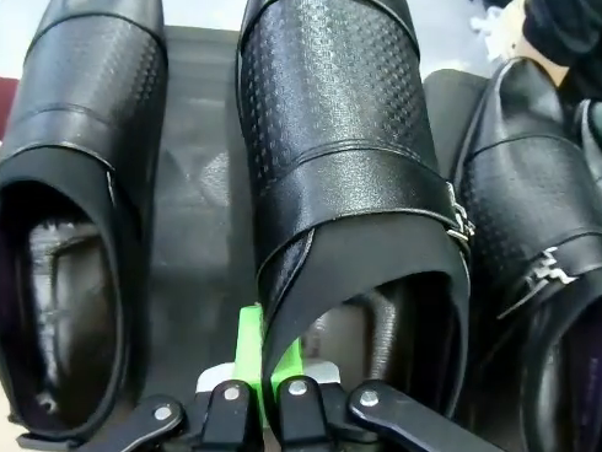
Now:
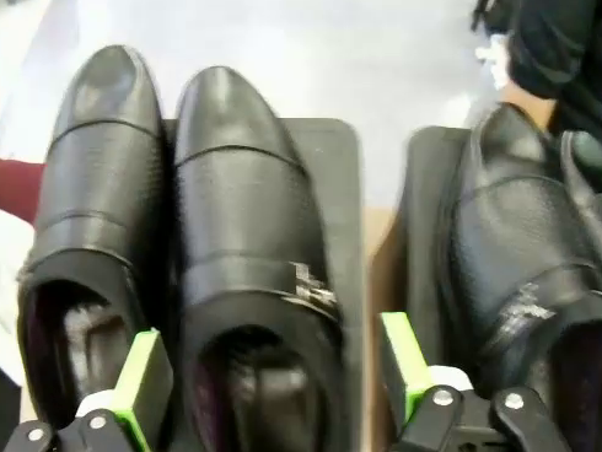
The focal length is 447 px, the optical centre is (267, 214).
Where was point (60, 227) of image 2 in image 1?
[36, 121]
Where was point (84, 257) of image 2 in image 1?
[60, 156]
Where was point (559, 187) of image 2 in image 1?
[578, 152]
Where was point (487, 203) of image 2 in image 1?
[505, 156]
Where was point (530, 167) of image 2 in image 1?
[549, 127]
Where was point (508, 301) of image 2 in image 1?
[531, 263]
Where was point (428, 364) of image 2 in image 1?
hidden
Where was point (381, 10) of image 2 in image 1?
out of view
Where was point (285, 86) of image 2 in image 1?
hidden
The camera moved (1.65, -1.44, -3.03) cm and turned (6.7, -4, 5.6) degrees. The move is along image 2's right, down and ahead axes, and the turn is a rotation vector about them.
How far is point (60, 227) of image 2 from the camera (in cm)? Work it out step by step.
In image 1: (36, 121)
Lens distortion: too large to triangulate
Depth ≈ 20.2 cm
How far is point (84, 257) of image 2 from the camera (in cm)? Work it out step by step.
In image 1: (60, 156)
Lens distortion: too large to triangulate
Depth ≈ 18.8 cm
